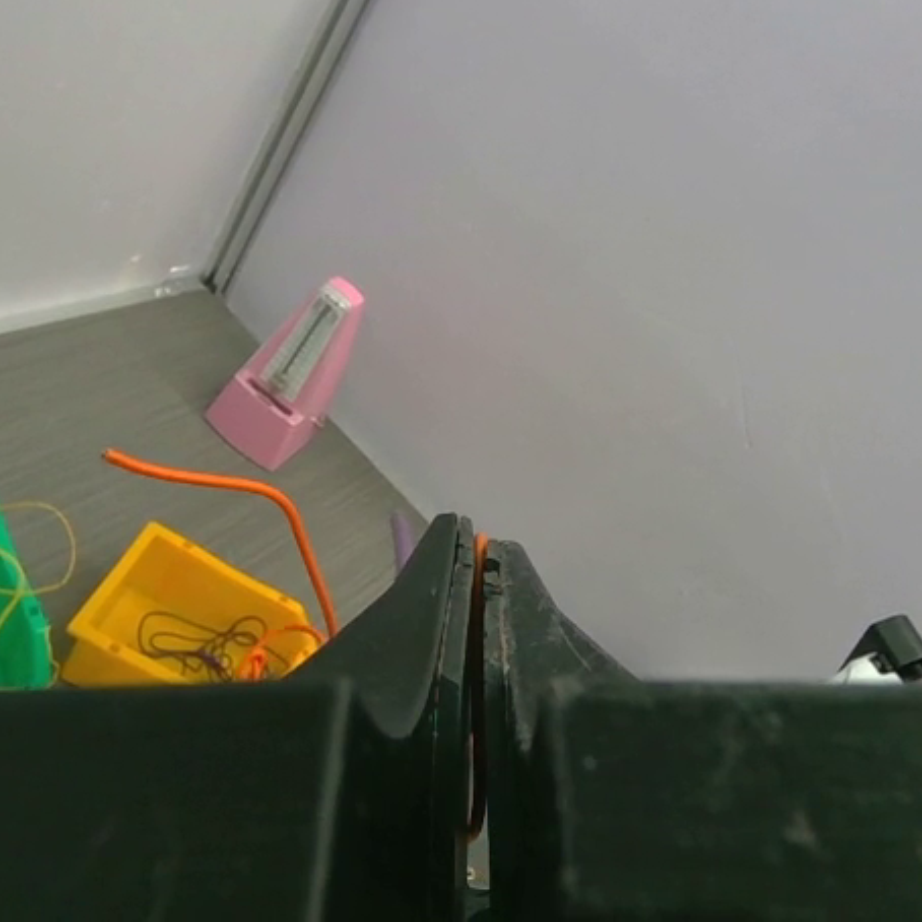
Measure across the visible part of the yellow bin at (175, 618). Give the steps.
Physical size ≈ 15.7 cm
Opposite edges: (84, 605), (291, 599)
Apparent size = √((291 − 84)² + (605 − 599)²) = 207 px
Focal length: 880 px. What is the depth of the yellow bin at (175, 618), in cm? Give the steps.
Distance from the camera = focal length × physical size / apparent size = 880 × 15.7 / 207 = 66.7 cm
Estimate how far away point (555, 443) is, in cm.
94.4
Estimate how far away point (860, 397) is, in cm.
78.0
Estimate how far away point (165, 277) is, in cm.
102.9
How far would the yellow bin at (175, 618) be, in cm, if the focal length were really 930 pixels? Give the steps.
Distance from the camera = focal length × physical size / apparent size = 930 × 15.7 / 207 = 70.5 cm
